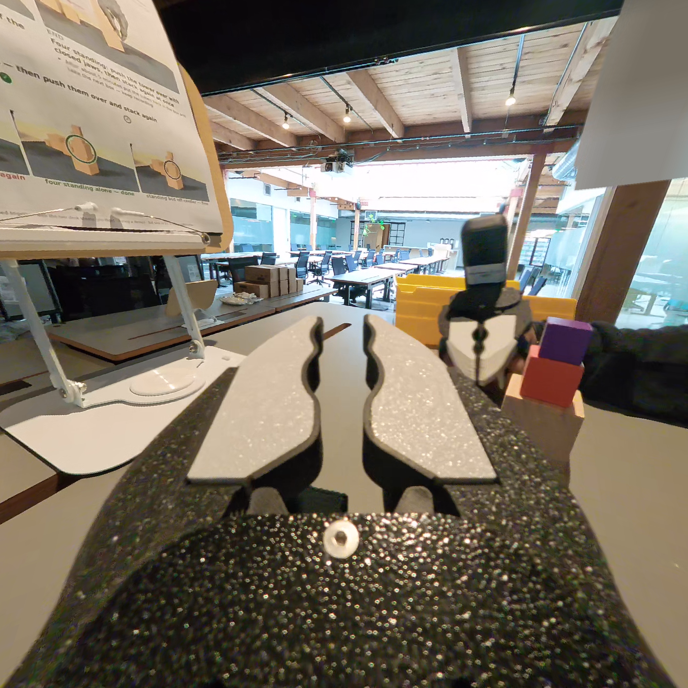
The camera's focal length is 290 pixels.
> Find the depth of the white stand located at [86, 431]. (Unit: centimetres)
24.7 centimetres
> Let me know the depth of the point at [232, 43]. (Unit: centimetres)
244.9 centimetres
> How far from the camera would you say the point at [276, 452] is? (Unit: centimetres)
6.8 centimetres
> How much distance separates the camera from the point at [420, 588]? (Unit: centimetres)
4.5 centimetres
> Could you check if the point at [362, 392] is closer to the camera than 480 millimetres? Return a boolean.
True
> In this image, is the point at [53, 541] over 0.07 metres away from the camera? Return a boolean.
True
